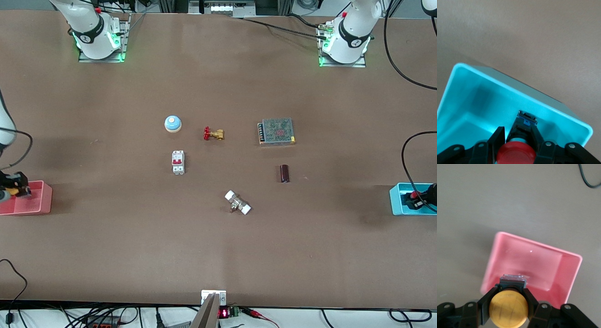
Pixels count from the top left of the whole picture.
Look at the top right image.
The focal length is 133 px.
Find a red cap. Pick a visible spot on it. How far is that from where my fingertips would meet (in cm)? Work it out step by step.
Where the fingertips would meet: at (517, 133), depth ~ 16.4 cm
Red cap: at (516, 154), depth ~ 11.9 cm
Forward = object depth - fingertip depth = 11.9 - 16.4 = -4.5 cm
Right of the fingertips ~ 0.2 cm
Down from the fingertips ~ 0.2 cm
Distance = sqrt(forward**2 + right**2 + down**2) = sqrt((-4.5)**2 + 0.2**2 + 0.2**2) = 4.5 cm
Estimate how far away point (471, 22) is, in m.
0.176
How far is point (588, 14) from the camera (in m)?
0.170
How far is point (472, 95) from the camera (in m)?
0.191
